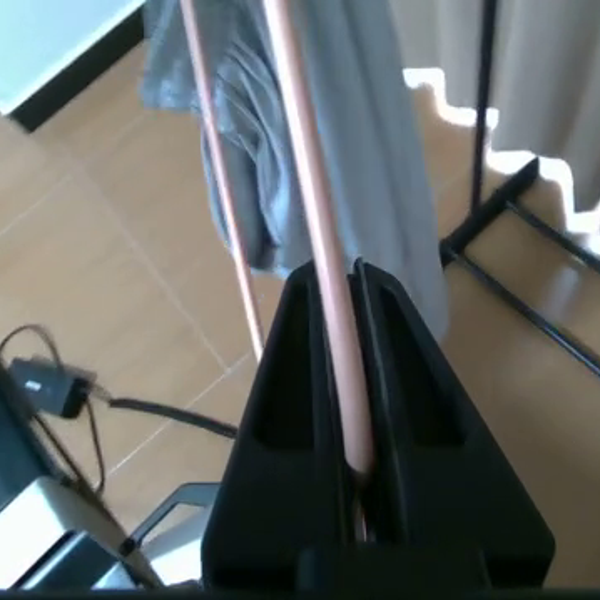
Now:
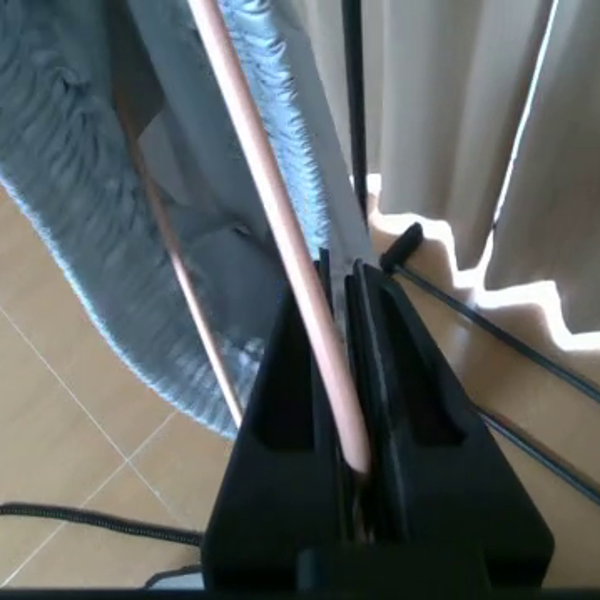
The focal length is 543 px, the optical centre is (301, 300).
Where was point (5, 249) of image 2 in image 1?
[125, 169]
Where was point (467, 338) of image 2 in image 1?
[577, 282]
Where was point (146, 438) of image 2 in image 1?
[246, 353]
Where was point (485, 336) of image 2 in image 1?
[599, 282]
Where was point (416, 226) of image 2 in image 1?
[534, 162]
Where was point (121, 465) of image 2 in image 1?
[222, 375]
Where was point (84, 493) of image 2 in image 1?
[189, 397]
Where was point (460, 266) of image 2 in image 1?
[576, 208]
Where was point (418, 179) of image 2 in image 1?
[539, 115]
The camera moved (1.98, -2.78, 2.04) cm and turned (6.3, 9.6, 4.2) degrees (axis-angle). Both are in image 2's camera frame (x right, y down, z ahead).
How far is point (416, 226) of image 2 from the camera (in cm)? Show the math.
Match in image 1: (534, 162)
Lens distortion: small
Without the rotation = (534, 162) rotated by (-6.3, -9.6, -4.2) degrees = (421, 218)
Disparity in y = 218 - 226 = -8 px, too small to triangulate
Estimated depth ~ 124.4 cm
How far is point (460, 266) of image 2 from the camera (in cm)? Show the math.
Match in image 1: (576, 208)
Lens distortion: small
Without the rotation = (576, 208) rotated by (-6.3, -9.6, -4.2) degrees = (462, 257)
Disparity in y = 257 - 266 = -9 px, too small to triangulate
Estimated depth ~ 115.4 cm
